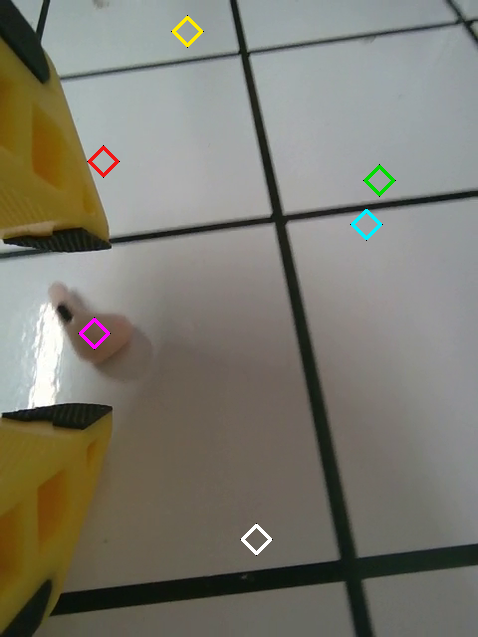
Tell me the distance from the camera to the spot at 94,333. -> approx. 0.115 m
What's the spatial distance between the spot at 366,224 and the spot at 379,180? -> approx. 0.021 m
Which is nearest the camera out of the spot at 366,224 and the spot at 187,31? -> the spot at 366,224
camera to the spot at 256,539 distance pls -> approx. 0.088 m
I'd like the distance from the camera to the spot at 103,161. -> approx. 0.150 m
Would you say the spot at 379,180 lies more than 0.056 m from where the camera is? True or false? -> true
